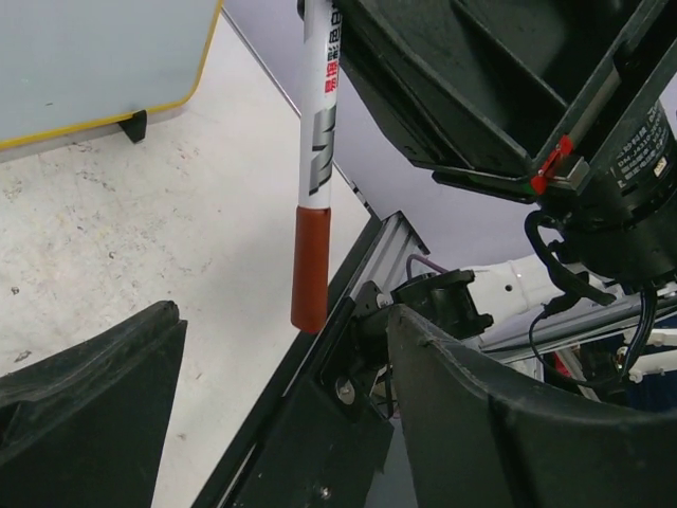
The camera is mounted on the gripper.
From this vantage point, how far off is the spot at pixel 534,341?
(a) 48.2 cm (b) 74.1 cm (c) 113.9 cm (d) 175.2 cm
(b) 74.1 cm

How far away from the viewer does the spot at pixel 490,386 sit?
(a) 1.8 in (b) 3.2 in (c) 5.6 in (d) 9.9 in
(b) 3.2 in

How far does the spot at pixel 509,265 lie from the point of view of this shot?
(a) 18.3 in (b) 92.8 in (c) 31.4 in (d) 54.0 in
(a) 18.3 in

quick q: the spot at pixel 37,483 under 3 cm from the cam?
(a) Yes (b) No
(b) No

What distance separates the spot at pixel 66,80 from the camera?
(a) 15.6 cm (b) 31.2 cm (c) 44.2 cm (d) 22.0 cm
(b) 31.2 cm

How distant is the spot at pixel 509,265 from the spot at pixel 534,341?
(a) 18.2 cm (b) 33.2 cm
(b) 33.2 cm

